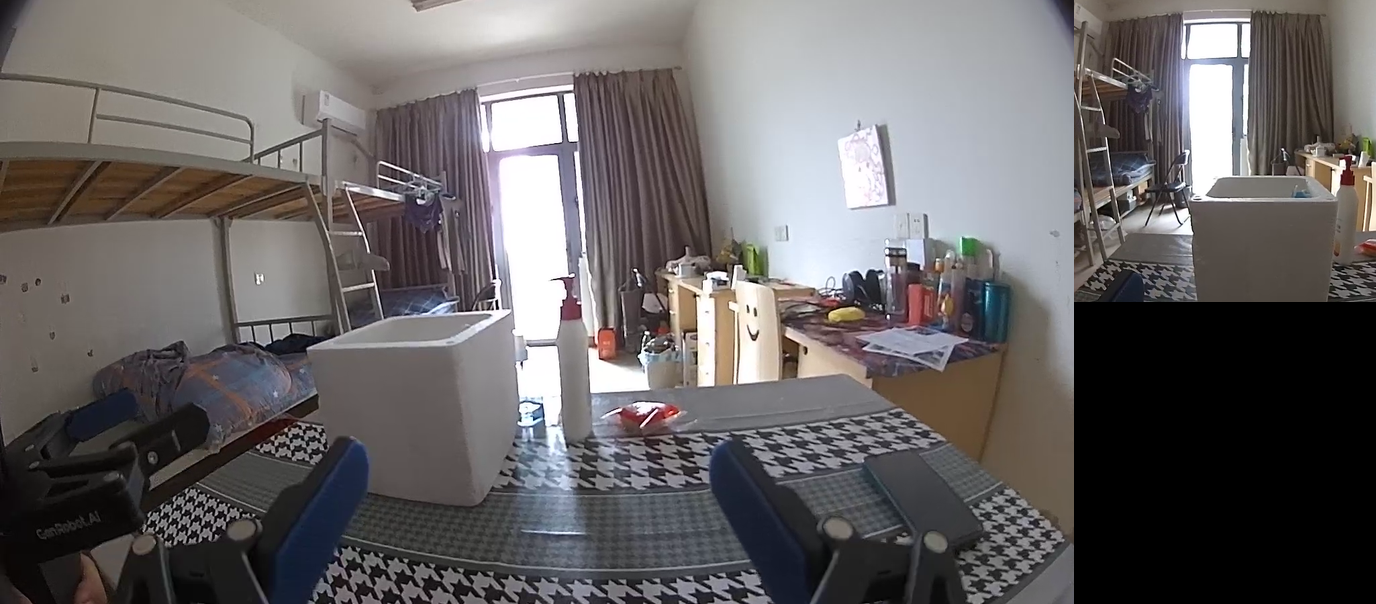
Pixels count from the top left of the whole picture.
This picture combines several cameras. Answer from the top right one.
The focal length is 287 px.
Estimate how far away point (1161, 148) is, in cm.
371.9
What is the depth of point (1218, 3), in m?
3.484
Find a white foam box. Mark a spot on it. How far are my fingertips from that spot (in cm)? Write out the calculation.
Where the fingertips would meet: pixel (1260, 262), depth ~ 13.1 cm
White foam box: pixel (1262, 250), depth ~ 32.7 cm
Ahead = object depth - fingertip depth = 32.7 - 13.1 = 19.6 cm
Right of the fingertips ~ 0.2 cm
Down from the fingertips ~ 3.7 cm
Straight-line distance = sqrt(ahead**2 + right**2 + down**2) = sqrt(19.6**2 + 0.2**2 + 3.7**2) = 19.9 cm
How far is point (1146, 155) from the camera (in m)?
3.616
